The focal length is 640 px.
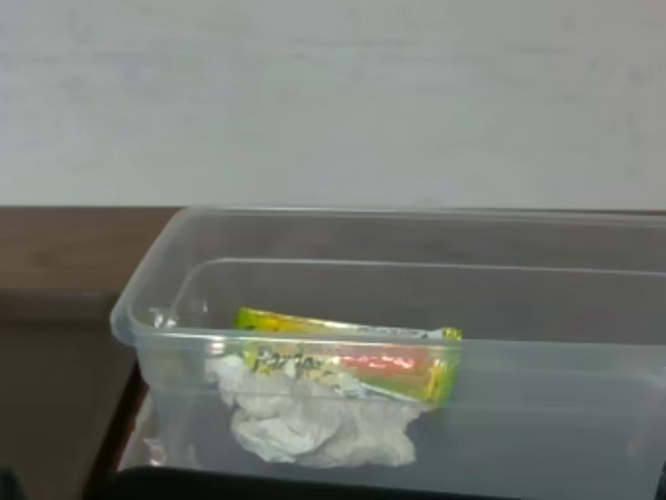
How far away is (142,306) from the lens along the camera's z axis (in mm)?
290

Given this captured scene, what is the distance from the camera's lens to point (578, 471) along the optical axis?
287 mm

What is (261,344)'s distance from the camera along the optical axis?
259mm

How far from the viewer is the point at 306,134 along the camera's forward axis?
58.9cm

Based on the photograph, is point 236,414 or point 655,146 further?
point 655,146

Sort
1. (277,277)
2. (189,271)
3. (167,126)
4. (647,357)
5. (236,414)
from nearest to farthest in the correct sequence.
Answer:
1. (647,357)
2. (236,414)
3. (189,271)
4. (277,277)
5. (167,126)

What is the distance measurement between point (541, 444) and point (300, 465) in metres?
0.110

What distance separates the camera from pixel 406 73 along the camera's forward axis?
1.851 ft

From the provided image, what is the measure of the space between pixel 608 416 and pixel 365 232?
0.159m

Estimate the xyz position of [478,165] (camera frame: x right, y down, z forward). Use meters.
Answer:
(0.137, -0.078, 0.603)

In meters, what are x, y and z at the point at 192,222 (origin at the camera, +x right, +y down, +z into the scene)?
(-0.076, -0.014, 0.345)

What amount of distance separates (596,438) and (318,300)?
16.9 cm

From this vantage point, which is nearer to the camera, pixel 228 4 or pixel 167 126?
pixel 228 4

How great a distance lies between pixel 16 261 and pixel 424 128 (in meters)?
0.370

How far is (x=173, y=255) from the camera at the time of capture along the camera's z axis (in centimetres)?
32.8

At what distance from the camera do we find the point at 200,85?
568 millimetres

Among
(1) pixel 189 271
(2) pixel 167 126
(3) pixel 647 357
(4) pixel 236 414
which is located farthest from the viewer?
(2) pixel 167 126

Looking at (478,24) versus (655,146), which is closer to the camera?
(478,24)

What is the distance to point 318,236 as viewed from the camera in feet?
1.192

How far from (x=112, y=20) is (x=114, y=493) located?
42.1cm

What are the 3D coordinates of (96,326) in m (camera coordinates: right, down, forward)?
(-0.161, 0.052, 0.430)

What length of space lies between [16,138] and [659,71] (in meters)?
0.581

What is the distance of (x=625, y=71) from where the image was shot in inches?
22.17
